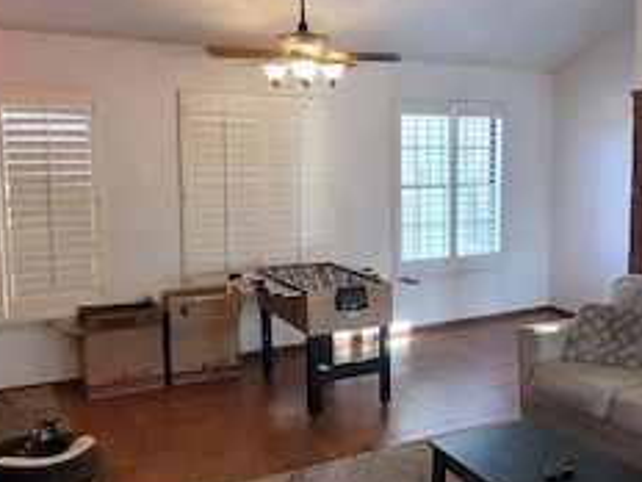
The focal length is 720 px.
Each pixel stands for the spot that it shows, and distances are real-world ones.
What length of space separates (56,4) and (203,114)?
4.36 ft

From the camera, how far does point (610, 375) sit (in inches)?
155

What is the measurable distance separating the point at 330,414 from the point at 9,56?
3.43 metres

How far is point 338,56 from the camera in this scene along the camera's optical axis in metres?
4.74

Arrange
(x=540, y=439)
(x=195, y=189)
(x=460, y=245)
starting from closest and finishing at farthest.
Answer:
(x=540, y=439), (x=195, y=189), (x=460, y=245)

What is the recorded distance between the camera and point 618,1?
238 inches

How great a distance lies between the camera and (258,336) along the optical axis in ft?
21.4

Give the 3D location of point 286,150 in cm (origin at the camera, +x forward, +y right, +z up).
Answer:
(643, -25, 79)

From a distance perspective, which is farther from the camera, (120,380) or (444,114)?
(444,114)

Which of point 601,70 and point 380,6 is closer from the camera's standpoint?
point 380,6

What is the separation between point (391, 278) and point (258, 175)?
164cm

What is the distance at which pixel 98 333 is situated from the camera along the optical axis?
5.63 metres

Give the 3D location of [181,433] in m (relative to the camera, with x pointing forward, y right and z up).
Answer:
(4.91, -0.84, -1.23)

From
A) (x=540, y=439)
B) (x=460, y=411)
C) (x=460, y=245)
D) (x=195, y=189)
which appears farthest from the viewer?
(x=460, y=245)

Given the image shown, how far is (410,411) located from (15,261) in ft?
10.1

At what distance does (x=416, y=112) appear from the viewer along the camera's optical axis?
688cm

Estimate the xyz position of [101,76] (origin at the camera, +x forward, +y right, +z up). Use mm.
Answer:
(5838, -1603, 1256)

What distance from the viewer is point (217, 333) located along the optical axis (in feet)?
19.5

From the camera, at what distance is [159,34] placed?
583 cm

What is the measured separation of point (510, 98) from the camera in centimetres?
728

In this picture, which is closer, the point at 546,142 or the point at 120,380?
the point at 120,380

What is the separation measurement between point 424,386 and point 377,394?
40 centimetres

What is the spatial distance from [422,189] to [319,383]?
8.73 feet
